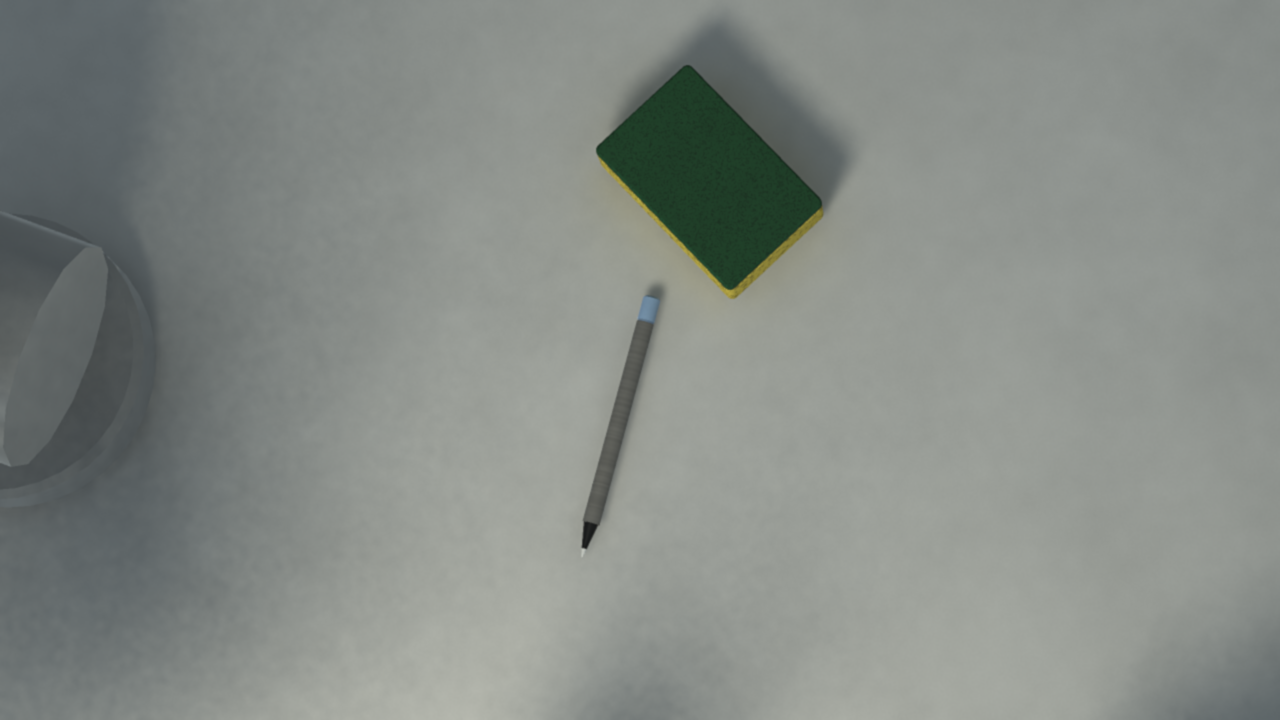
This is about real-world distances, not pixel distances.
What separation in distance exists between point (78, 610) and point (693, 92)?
0.382 m

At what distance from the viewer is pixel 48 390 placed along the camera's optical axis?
64.95 inches

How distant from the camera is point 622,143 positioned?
1.752m

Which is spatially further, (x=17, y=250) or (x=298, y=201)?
(x=298, y=201)

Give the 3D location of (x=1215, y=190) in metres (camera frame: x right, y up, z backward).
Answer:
(0.272, 0.080, -1.754)

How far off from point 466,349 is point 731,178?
0.497 feet

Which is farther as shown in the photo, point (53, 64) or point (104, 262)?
point (53, 64)

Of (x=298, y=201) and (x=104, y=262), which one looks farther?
(x=298, y=201)

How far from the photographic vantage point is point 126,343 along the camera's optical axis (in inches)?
68.82

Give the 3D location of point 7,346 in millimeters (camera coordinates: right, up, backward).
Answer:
(-271, 6, -1593)

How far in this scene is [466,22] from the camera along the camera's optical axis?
70.80 inches

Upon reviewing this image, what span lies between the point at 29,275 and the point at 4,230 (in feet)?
0.103

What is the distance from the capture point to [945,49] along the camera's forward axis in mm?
1777

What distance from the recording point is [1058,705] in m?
1.718

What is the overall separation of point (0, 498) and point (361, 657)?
185mm

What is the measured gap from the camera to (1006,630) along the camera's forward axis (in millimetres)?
1726

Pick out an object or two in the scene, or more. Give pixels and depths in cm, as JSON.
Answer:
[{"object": "sponge", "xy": [710, 181], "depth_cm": 174.5}]

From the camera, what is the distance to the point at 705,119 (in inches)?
68.93
